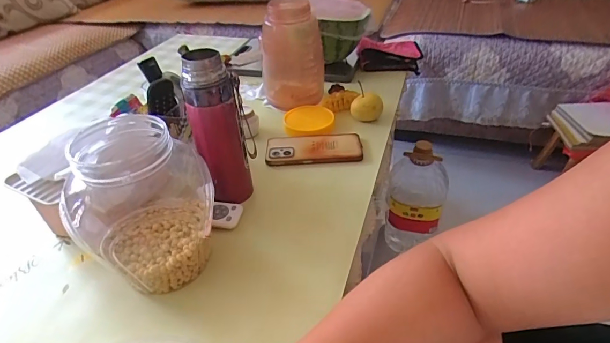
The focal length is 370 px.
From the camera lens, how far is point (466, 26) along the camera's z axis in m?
1.417

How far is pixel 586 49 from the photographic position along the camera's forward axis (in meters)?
1.139

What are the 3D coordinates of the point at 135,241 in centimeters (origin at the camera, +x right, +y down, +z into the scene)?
(-19.7, 8.1, 43.2)

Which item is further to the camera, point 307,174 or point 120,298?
point 307,174

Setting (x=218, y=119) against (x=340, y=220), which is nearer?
(x=218, y=119)

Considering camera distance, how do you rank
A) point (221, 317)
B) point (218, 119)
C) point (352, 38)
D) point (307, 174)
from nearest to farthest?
point (221, 317) < point (218, 119) < point (307, 174) < point (352, 38)

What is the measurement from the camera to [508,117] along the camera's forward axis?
127.2 cm

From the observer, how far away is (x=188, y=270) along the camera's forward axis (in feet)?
1.391

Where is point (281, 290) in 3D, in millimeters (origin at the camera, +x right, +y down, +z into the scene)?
(-27, 135, 422)

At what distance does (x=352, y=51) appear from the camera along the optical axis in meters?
0.900

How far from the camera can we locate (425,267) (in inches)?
13.01

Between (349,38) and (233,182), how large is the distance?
46.9 cm

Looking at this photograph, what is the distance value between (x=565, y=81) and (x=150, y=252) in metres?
1.316

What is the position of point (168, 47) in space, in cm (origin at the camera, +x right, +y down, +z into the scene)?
(-42.2, -38.4, 115.0)

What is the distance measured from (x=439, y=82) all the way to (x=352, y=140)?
0.791 metres

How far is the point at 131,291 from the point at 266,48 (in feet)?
1.615

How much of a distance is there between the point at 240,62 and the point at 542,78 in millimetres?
952

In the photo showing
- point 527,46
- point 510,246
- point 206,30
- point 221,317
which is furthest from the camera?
point 206,30

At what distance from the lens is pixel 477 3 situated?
5.176 feet

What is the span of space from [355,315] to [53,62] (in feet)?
4.686

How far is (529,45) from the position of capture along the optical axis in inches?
46.67

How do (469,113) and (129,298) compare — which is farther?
(469,113)

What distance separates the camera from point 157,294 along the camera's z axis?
1.406 ft
